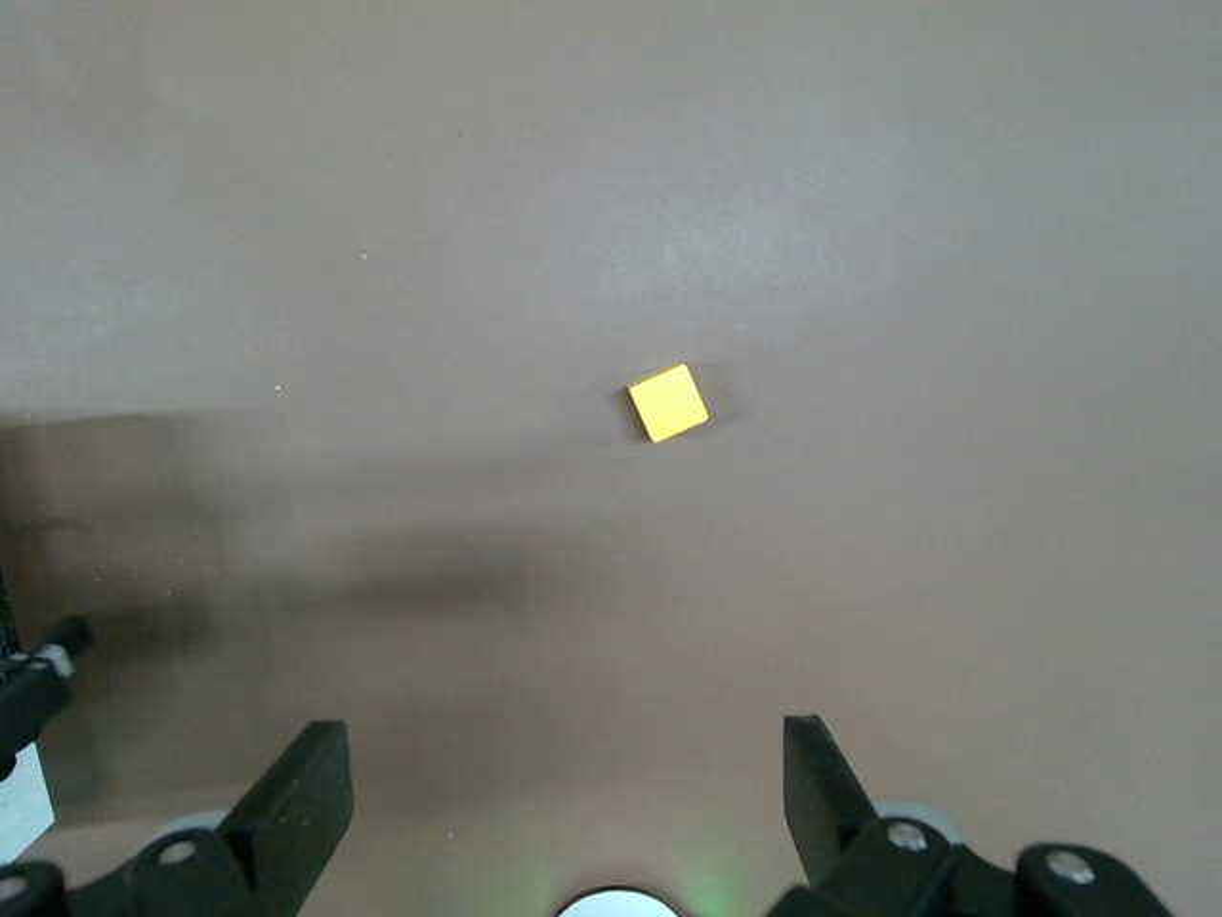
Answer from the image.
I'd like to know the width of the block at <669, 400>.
approximately 2.1 inches
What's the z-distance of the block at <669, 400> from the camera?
approximately 24.1 inches
